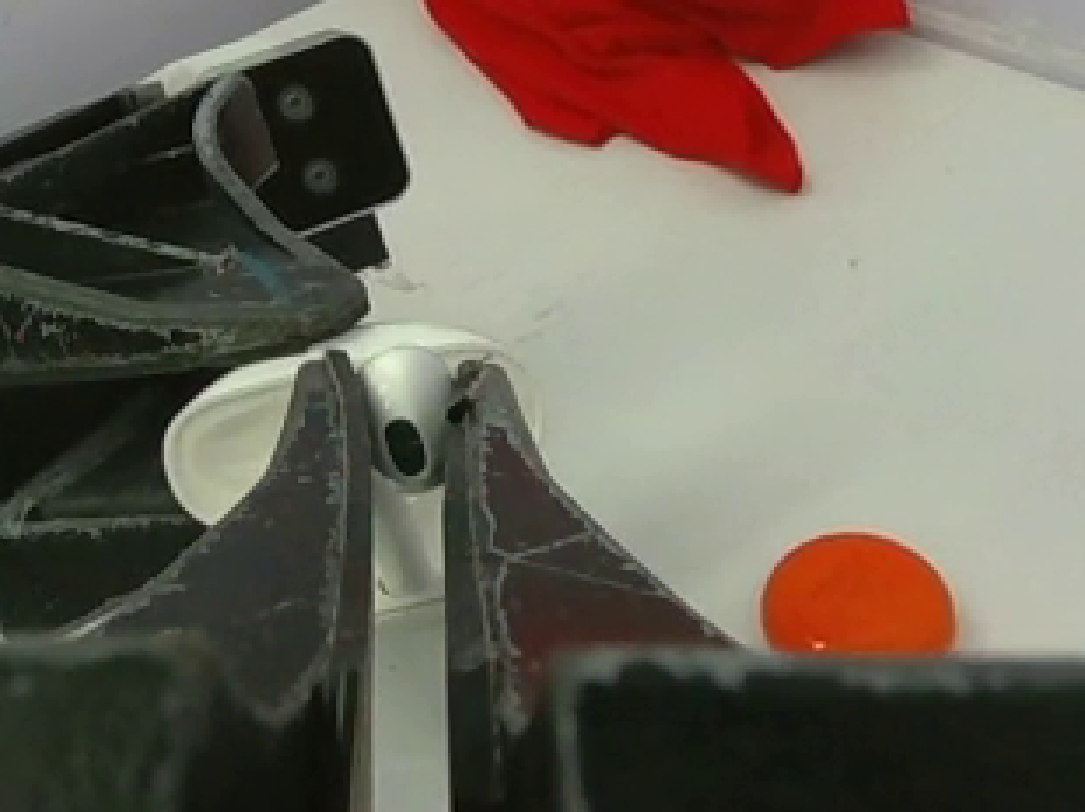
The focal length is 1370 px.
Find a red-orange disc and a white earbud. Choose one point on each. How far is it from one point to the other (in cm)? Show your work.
Red-orange disc: at (862, 596), depth ≈ 35.1 cm
White earbud: at (411, 386), depth ≈ 13.1 cm
Gap across the image ≈ 13.7 cm
Depth gap = 35.1 − 13.1 = 22.0 cm
Distance = √(gap across the image² + depth gap²) = √(13.7² + 22.0²) = 25.9 cm
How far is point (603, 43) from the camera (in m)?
0.62
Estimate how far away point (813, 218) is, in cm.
52.1
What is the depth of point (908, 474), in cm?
40.6
